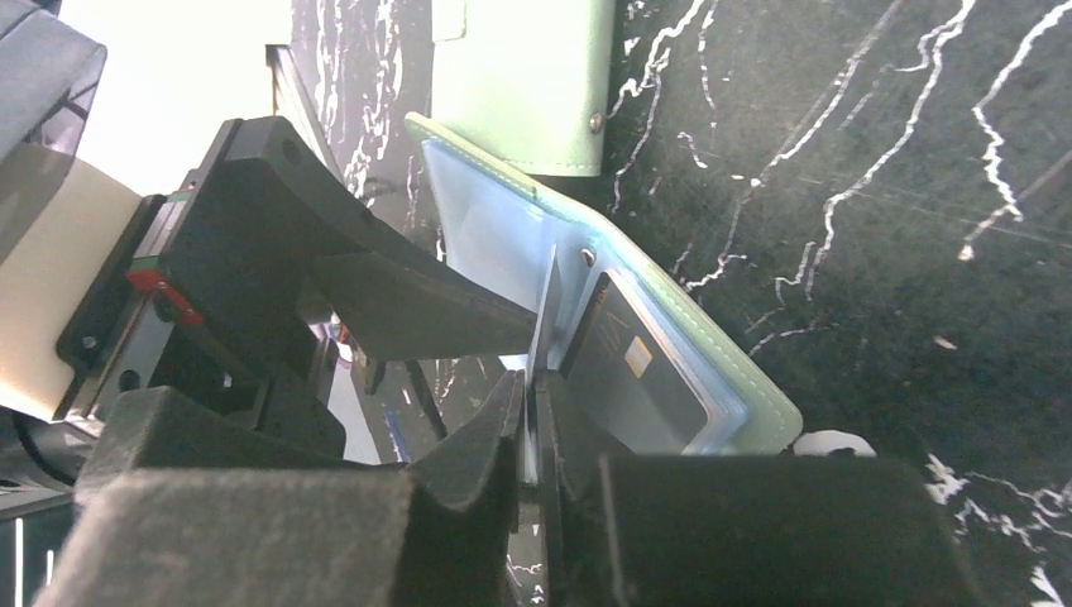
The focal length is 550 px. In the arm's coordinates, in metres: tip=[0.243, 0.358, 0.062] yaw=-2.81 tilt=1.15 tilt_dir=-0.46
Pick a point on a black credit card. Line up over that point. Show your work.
Black credit card: pixel (631, 391)
Spot straight below the gripper: (530, 379)
Error right in the image: about 0.004 m
Error up in the image: about -0.008 m
Image right, in the arm's axes = (cos(yaw), sin(yaw)) = (cos(-2.81), sin(-2.81)) = (-0.946, -0.326)
Image up, in the arm's axes = (-sin(yaw), cos(yaw)) = (0.326, -0.946)
Move = error right * image right + error up * image up = 0.004 * (-0.946, -0.326) + (-0.008) * (0.326, -0.946) = (-0.006, 0.006) m
Target = tip + move = (0.243, 0.358) + (-0.006, 0.006) = (0.237, 0.364) m
Length of the move = sqrt((-0.006)^2 + 0.006^2) = 0.008 m
Lined up before moving (within 0.02 m)? 0.008 < 0.02, so yes
